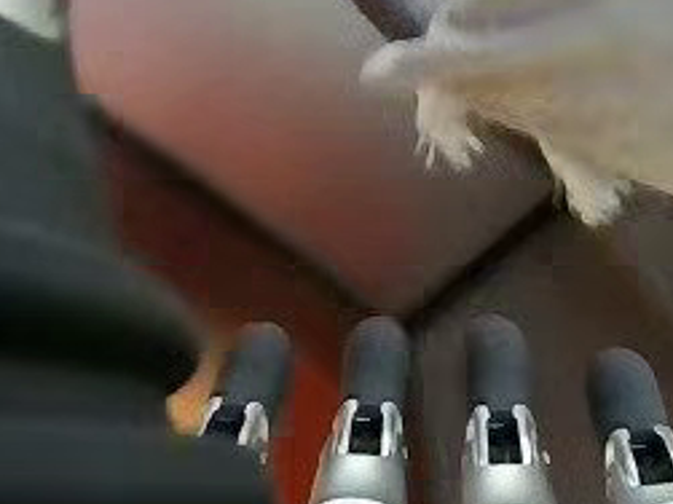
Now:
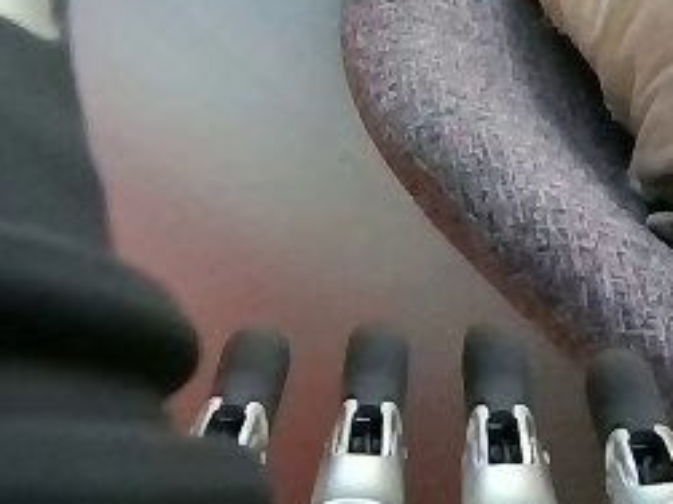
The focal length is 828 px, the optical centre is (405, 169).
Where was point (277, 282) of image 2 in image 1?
[178, 46]
